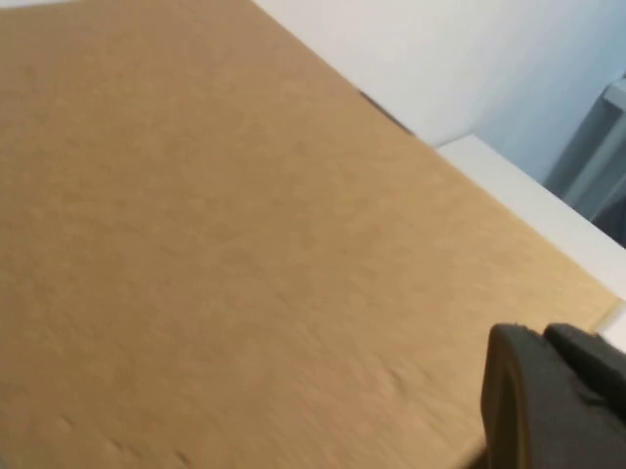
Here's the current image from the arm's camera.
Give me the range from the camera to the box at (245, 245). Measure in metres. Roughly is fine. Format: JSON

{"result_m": 0.29}

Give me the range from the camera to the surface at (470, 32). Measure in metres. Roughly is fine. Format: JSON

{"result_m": 0.73}

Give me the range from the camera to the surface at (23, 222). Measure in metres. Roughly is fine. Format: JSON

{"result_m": 0.28}

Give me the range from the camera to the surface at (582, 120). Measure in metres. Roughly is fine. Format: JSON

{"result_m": 1.17}

